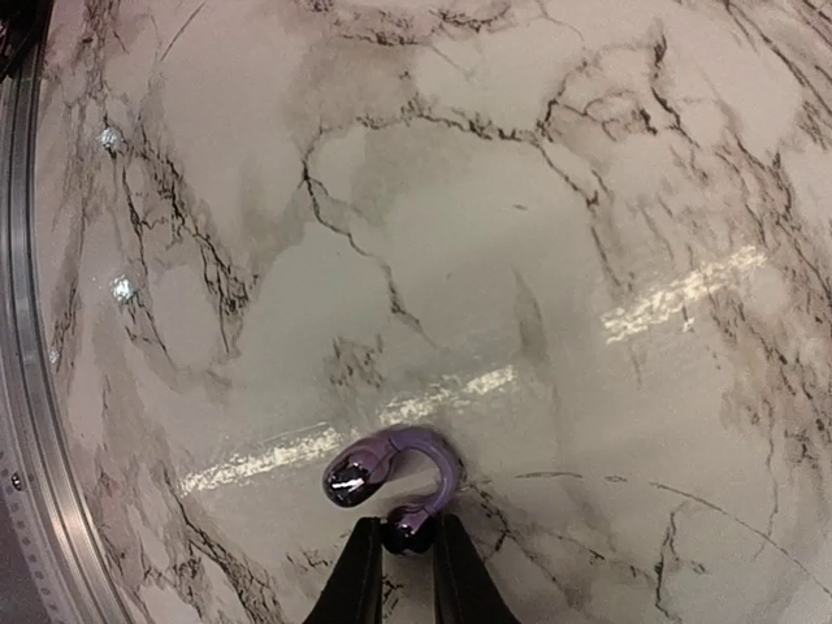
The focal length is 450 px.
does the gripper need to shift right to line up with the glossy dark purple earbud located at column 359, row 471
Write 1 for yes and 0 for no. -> 0
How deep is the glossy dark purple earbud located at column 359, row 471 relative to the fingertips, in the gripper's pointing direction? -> 0.5 centimetres.
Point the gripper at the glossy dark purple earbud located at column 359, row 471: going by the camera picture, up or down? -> Up.
